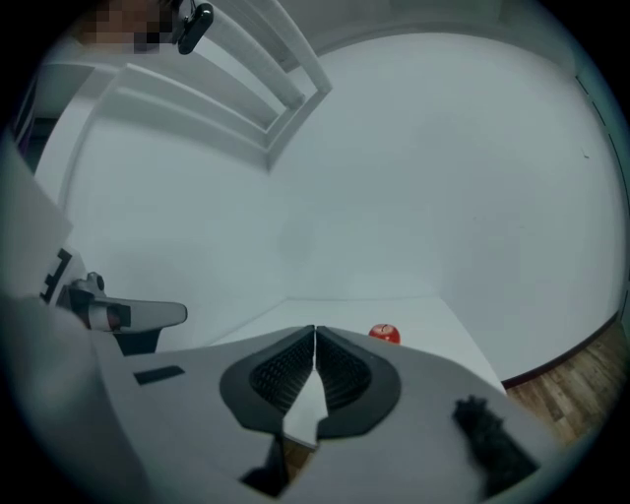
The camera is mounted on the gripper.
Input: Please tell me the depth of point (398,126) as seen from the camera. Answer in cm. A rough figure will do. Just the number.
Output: 53
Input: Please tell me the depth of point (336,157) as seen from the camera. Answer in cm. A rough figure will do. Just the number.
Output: 68
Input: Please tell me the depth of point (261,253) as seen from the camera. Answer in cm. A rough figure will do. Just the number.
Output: 77
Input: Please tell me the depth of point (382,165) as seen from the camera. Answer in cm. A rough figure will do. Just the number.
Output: 59
